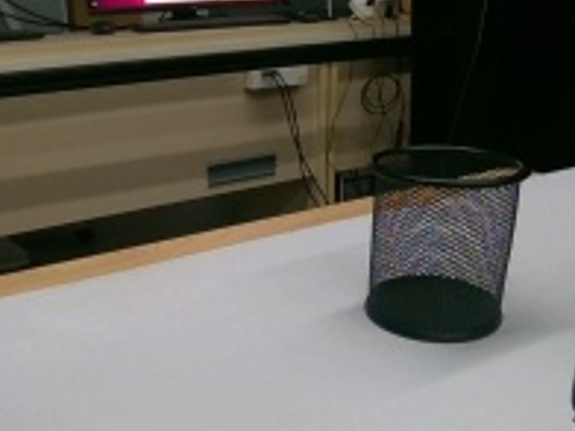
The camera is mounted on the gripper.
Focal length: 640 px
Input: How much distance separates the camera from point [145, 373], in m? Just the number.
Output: 0.343
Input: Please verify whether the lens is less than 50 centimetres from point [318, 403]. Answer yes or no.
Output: Yes
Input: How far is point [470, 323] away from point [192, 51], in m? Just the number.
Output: 1.219
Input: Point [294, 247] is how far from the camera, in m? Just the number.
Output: 0.529
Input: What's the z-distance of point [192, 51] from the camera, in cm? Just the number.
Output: 147.0
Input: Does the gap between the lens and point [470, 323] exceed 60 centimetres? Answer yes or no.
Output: No
